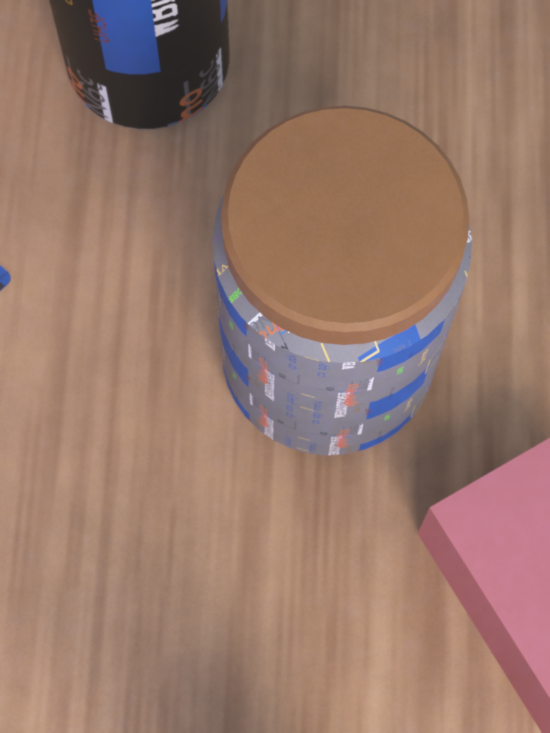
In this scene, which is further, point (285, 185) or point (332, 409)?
point (332, 409)

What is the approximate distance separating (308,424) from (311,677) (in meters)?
0.091

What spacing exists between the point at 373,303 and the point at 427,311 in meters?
0.019

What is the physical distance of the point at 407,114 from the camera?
1.922ft

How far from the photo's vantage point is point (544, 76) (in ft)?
1.941

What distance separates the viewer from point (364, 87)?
1.934ft

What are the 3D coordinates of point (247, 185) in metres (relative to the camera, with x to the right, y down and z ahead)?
(-0.008, -0.054, 0.431)

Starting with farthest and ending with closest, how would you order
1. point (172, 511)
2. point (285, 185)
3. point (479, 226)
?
point (479, 226), point (172, 511), point (285, 185)

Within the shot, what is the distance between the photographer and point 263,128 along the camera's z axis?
58.3 cm

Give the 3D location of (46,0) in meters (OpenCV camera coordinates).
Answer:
(-0.094, -0.151, 0.602)

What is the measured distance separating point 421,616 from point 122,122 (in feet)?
0.735

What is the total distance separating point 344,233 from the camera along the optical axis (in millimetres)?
427

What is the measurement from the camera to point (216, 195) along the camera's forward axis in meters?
0.574

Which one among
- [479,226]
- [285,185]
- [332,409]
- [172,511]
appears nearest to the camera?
[285,185]

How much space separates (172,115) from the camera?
571 millimetres

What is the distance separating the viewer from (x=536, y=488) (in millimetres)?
494

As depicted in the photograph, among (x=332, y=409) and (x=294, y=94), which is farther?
(x=294, y=94)

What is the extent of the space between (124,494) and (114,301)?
0.252 feet

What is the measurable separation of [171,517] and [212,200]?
0.421ft

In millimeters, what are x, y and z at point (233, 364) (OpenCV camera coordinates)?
(-14, -1, 498)

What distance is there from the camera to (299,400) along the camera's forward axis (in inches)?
18.78

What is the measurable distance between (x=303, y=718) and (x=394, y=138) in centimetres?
20.6

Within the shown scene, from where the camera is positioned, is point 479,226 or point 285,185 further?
point 479,226
